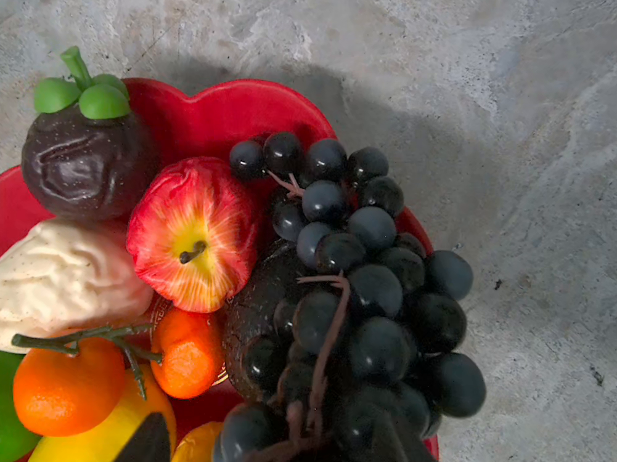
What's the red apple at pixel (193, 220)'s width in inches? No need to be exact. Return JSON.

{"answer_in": 2}

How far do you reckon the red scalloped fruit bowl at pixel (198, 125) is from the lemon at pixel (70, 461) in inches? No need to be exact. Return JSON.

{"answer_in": 6}

